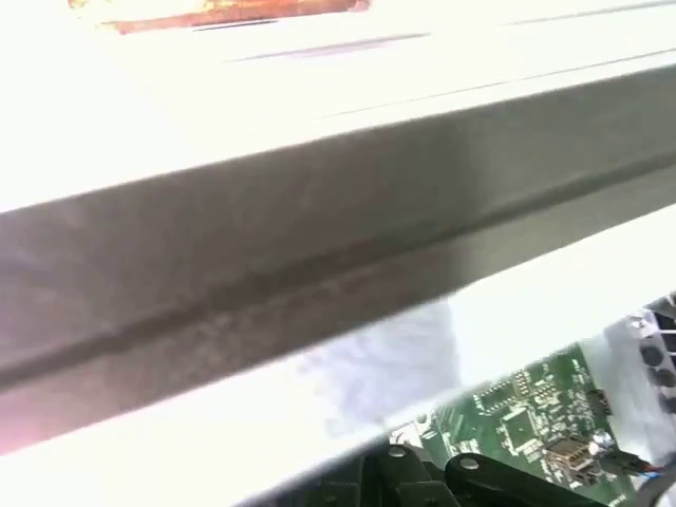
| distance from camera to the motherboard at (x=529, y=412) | 19.7 centimetres. |
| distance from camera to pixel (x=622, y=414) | 23.0 centimetres. |
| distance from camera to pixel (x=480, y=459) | 13.5 centimetres. |
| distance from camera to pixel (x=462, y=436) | 18.5 centimetres. |
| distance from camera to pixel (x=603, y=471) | 20.3 centimetres. |
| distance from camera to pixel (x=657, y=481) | 18.3 centimetres. |
